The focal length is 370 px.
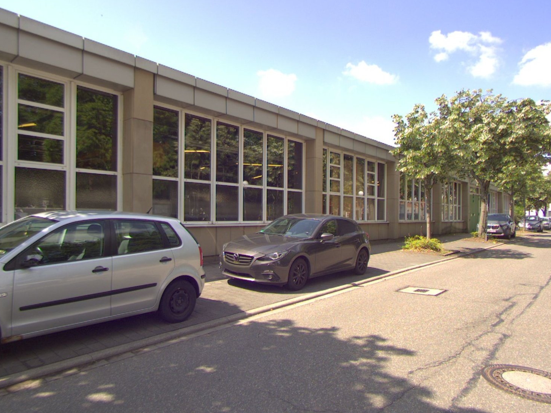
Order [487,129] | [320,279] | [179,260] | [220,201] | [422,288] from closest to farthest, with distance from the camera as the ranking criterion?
[179,260]
[422,288]
[320,279]
[220,201]
[487,129]

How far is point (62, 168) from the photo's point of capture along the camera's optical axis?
7.75 m

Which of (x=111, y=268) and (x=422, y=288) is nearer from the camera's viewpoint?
(x=111, y=268)

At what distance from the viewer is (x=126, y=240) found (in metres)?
5.67

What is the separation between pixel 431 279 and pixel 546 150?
15.9m

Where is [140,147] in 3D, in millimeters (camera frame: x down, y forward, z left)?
(-1326, 8635, 3196)

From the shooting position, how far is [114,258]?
4.30 m

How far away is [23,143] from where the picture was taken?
23201 mm

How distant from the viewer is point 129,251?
4497 mm

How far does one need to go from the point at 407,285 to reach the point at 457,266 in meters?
3.77

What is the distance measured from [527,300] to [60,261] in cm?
738

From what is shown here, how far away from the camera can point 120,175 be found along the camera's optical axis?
8708 mm

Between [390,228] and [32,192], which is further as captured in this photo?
[390,228]

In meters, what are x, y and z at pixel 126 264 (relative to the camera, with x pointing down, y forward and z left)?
(0.68, 4.41, 1.81)

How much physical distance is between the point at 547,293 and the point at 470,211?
1229 inches

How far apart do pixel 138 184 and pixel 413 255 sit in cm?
967

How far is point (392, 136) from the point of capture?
16.0 meters

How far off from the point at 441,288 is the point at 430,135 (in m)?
7.76

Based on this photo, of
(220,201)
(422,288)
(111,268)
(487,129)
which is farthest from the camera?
(487,129)

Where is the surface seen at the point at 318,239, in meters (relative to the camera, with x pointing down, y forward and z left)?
(0.69, 8.17, -0.94)

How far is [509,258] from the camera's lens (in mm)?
12967

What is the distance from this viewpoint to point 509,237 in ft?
78.3

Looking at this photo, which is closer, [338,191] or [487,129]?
[338,191]
